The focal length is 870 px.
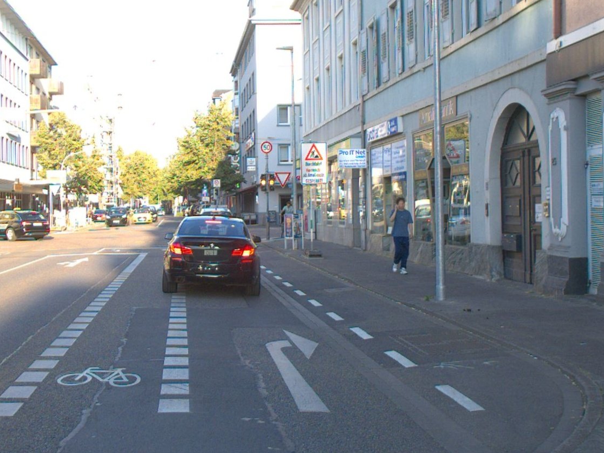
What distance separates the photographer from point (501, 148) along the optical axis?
18.0 m

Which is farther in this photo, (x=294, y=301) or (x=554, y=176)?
(x=294, y=301)

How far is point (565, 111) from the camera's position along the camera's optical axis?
47.0 ft

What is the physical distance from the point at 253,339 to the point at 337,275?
988 cm

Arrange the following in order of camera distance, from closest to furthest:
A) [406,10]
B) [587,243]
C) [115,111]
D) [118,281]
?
[587,243] → [118,281] → [406,10] → [115,111]

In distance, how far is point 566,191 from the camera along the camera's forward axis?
14.3m

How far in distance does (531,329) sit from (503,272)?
291 inches

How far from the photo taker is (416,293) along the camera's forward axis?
15.9 metres

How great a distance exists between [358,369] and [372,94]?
65.8 ft

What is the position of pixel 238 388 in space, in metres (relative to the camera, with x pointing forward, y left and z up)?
(7.81, 0.57, -1.37)

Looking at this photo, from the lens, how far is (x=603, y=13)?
13217 mm

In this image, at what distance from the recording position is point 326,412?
23.1 feet

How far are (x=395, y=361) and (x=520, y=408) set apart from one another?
2.37 metres

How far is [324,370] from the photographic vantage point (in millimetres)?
8937

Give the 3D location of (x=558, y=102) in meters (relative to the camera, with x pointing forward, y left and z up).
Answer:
(14.60, -4.16, 1.93)

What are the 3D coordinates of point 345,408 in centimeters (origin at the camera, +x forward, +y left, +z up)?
(720, -35, -141)

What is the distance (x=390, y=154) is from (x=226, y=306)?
40.9ft

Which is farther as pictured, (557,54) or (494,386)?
(557,54)

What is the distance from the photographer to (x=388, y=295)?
52.2 feet

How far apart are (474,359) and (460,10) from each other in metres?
12.6

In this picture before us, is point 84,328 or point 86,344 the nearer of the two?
point 86,344

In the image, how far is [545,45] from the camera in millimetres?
15041

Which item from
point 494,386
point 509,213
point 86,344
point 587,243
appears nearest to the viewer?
point 494,386
